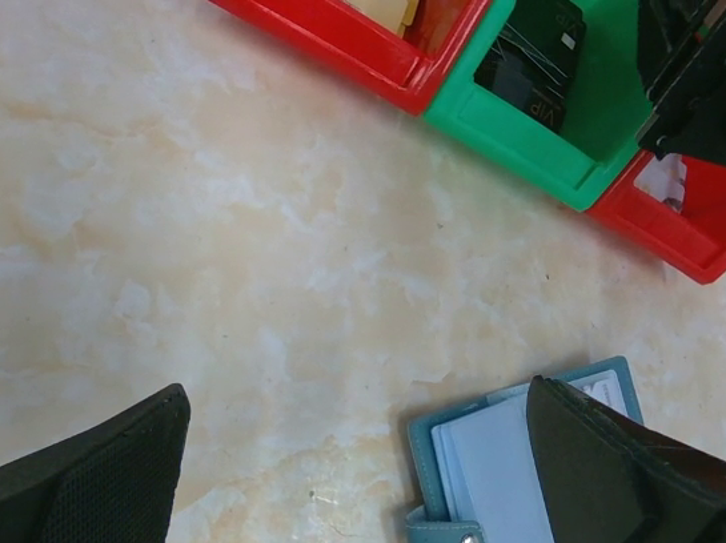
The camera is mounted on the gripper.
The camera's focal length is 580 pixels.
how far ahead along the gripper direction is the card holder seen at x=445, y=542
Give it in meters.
0.013m.
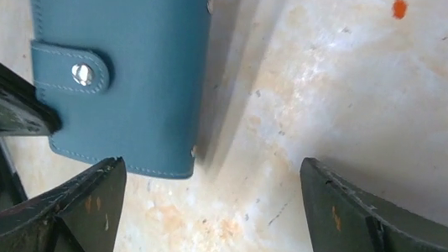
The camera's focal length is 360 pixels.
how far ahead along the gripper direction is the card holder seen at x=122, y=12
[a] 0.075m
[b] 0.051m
b
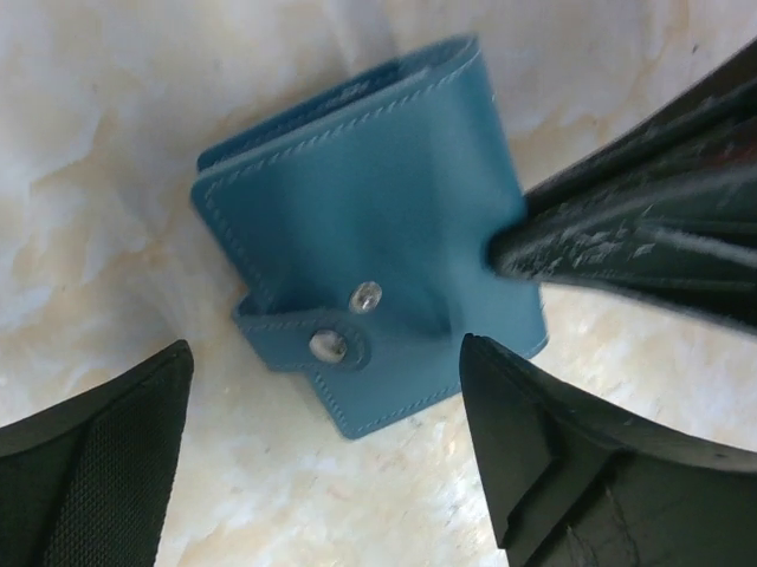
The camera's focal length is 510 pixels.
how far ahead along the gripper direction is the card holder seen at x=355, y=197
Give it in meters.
0.016m.
